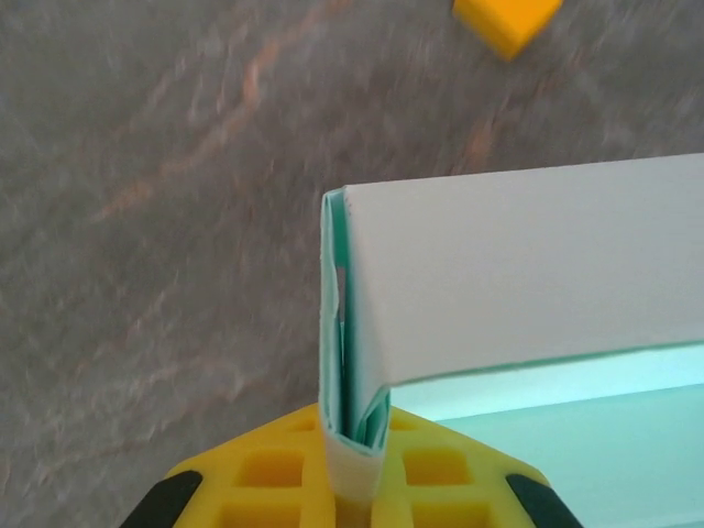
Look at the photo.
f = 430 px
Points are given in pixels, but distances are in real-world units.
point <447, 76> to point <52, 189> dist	19.6cm
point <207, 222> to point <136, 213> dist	3.3cm
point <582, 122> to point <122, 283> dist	23.0cm
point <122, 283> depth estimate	19.7cm
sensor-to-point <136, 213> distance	20.1cm
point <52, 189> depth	20.2cm
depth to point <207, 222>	20.0cm
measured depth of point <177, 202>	20.1cm
